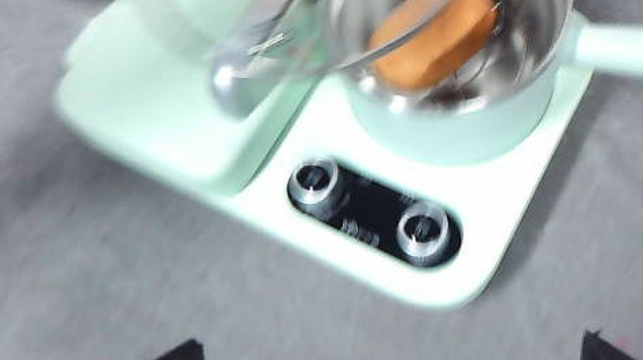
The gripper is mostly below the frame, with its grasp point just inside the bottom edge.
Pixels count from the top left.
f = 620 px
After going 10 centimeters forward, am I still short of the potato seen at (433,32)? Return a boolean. true
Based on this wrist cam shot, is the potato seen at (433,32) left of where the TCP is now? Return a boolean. false
